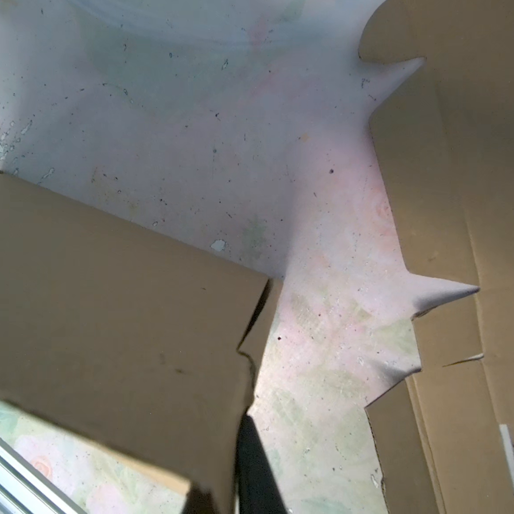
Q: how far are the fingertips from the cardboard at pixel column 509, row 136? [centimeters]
~26.1 centimeters
